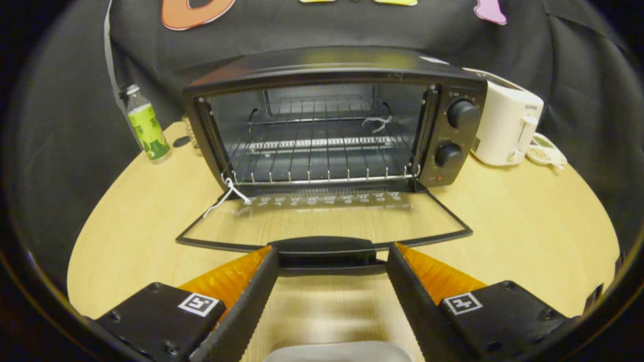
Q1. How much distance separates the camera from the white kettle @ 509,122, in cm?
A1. I'd say 25.9 cm.

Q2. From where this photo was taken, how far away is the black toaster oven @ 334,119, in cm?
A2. Its depth is about 42.0 cm.

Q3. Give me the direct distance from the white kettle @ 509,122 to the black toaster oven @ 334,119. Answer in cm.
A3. 32.6 cm

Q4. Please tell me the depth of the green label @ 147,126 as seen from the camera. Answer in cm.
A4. Somewhere near 34.3 cm.

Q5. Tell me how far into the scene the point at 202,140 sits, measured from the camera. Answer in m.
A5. The depth is 0.226 m.

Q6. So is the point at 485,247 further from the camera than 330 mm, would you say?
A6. no

